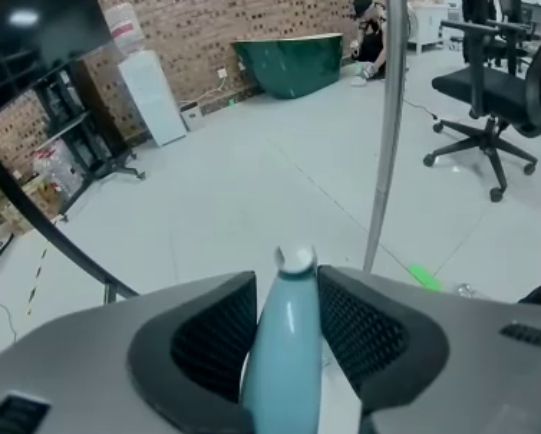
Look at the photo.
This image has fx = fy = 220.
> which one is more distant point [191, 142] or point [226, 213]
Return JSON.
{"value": "point [191, 142]"}
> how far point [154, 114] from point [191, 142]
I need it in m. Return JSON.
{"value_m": 0.42}
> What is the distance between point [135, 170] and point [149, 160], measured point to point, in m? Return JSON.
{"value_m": 0.27}
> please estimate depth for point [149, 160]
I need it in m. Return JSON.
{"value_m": 1.67}
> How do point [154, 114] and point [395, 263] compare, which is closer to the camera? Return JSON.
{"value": "point [395, 263]"}
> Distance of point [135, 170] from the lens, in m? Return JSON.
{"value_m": 1.44}
